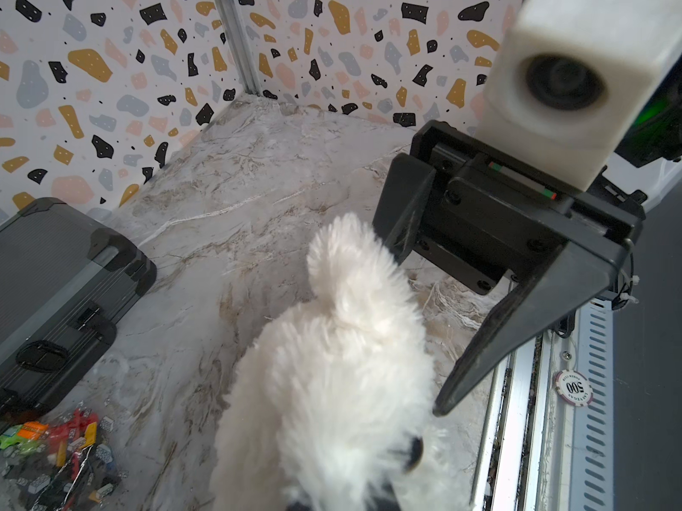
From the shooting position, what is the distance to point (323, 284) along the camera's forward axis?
3.47 inches

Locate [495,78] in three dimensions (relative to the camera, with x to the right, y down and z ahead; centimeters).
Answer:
(4.8, -5.1, 9.2)

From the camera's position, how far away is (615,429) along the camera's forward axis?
323 mm

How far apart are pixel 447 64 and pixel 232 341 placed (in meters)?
0.645

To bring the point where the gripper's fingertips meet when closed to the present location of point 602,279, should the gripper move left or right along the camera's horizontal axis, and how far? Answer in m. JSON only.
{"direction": "right", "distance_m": 0.099}

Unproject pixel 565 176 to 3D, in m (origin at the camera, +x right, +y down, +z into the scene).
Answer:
(0.095, -0.031, 0.124)

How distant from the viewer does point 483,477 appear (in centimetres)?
30.8

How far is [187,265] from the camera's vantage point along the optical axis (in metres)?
0.488

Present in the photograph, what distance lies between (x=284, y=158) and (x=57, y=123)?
0.377 metres

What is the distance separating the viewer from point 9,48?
1.394ft

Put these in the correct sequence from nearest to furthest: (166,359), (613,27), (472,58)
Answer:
1. (613,27)
2. (166,359)
3. (472,58)

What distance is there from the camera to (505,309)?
0.383ft

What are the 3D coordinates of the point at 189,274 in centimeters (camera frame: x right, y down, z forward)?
(-25.4, 3.0, 47.9)

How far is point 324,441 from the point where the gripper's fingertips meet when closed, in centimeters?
3.7

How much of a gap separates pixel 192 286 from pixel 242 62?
60.1cm

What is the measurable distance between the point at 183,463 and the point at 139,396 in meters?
0.110

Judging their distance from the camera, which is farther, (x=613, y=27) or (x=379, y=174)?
(x=379, y=174)

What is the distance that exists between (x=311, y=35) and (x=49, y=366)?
0.747 m

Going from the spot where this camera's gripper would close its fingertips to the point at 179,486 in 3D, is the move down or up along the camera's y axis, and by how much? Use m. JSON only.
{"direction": "down", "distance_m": 0.194}

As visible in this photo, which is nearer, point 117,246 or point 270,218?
point 117,246

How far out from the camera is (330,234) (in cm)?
10.2

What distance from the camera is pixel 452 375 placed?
12.1cm

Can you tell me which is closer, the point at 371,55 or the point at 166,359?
the point at 166,359

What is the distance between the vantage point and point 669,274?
422mm

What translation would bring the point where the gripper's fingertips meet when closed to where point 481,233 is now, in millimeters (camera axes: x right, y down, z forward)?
(76, -66, 63)

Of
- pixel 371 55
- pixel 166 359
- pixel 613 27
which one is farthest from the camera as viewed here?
pixel 371 55

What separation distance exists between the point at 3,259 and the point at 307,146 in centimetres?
51.3
